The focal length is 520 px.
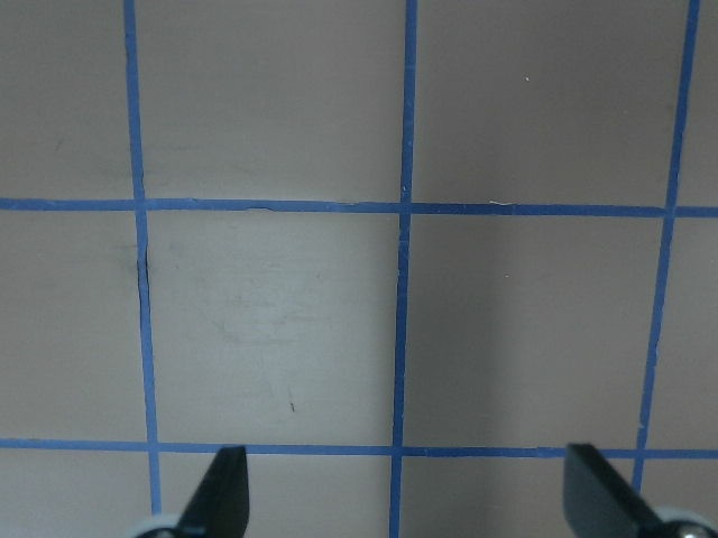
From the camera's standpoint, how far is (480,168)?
0.46 metres

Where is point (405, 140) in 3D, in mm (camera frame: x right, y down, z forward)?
(37, -113, 459)

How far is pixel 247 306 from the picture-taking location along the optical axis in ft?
1.59

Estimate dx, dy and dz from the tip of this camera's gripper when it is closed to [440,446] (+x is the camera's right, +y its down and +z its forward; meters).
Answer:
(0.063, 0.117, 0.348)

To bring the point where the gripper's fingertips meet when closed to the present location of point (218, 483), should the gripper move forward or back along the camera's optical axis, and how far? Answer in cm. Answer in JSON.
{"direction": "back", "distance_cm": 3.7}

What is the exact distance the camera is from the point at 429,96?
45.3 cm

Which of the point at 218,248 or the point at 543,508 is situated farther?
the point at 543,508

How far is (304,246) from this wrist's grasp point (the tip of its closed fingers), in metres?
0.33

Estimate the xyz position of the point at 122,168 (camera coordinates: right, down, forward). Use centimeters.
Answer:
(-21.5, -8.9, 46.3)

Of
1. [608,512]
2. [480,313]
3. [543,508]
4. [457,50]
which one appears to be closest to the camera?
[608,512]

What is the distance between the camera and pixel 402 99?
453 millimetres

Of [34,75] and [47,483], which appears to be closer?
[34,75]

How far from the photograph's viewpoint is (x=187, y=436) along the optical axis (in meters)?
0.51

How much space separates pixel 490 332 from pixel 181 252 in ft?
0.97

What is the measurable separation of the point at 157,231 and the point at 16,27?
208 mm

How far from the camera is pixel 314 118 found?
45.6cm

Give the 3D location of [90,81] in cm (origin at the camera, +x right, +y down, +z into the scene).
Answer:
(-23.8, -16.3, 45.0)

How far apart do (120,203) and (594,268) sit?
0.44 metres

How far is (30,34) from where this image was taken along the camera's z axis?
443 millimetres

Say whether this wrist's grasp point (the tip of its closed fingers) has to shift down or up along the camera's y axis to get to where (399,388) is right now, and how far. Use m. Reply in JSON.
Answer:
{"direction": "down", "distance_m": 0.057}

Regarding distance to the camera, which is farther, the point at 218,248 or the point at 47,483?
the point at 47,483

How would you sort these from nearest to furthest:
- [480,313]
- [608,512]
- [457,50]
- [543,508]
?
1. [608,512]
2. [457,50]
3. [480,313]
4. [543,508]

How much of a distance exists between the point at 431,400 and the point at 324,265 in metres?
0.17

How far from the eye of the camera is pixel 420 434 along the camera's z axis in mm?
506

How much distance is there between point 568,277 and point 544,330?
54 mm

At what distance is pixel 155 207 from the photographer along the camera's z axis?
18.46 inches

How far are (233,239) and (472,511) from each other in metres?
0.36
